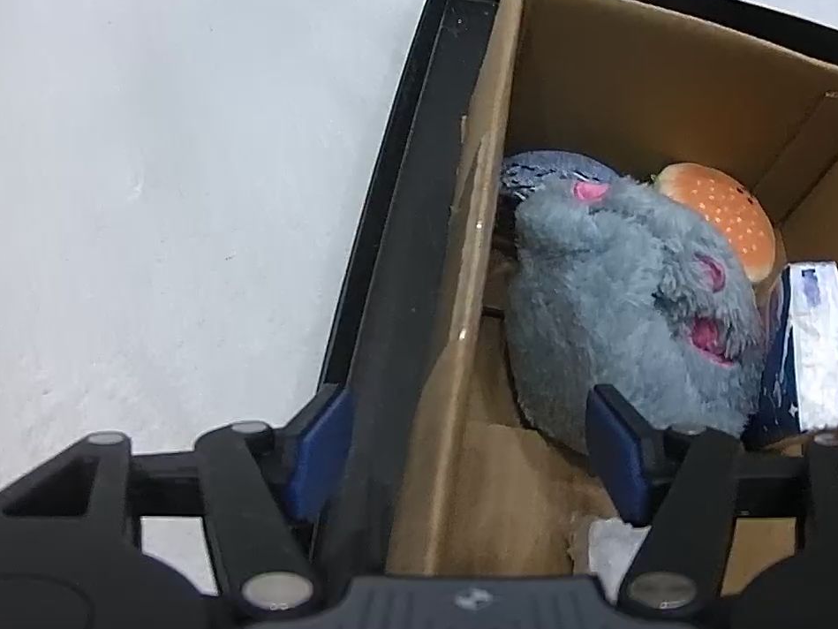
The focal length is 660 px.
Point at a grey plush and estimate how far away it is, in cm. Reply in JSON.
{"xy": [621, 307], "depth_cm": 17.3}
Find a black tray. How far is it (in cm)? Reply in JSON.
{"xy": [391, 228], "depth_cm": 25.9}
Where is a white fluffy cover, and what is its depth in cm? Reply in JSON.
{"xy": [82, 140], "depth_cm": 27.8}
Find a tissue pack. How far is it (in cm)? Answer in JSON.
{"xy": [815, 343], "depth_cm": 16.4}
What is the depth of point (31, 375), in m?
0.210
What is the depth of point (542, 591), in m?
0.058
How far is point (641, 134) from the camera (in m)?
0.240
